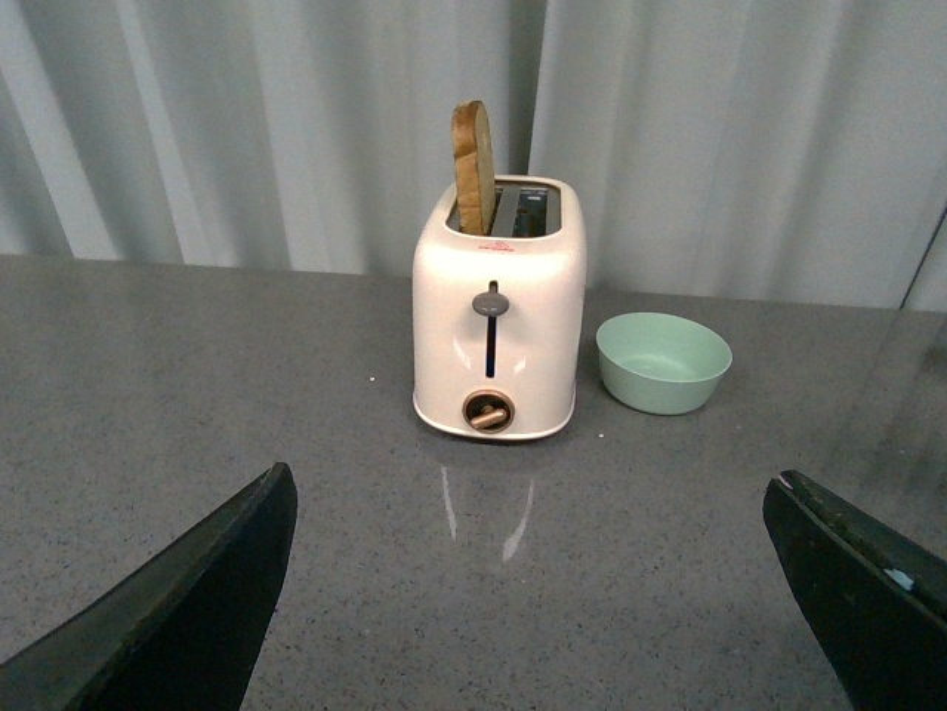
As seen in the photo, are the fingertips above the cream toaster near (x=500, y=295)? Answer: No
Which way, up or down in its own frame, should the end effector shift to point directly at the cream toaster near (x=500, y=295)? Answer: Down
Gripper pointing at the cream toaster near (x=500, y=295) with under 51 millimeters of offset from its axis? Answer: No
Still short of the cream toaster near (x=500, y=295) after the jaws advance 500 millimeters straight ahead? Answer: No
